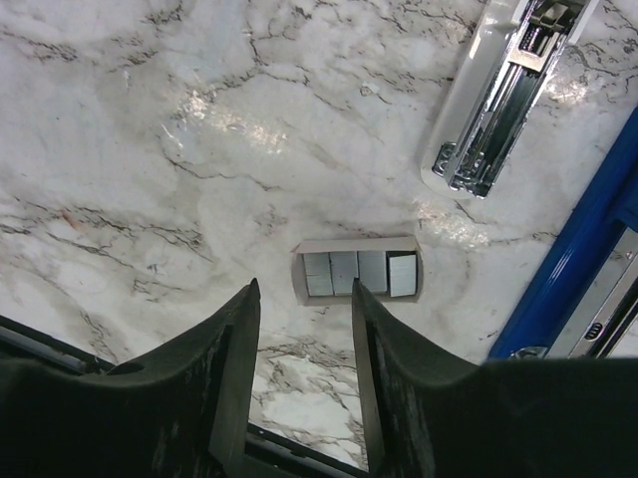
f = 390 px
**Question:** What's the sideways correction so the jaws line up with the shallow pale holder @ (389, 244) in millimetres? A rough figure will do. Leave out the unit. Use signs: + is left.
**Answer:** -37

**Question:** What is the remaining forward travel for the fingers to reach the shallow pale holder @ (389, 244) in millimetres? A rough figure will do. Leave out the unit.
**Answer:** 32

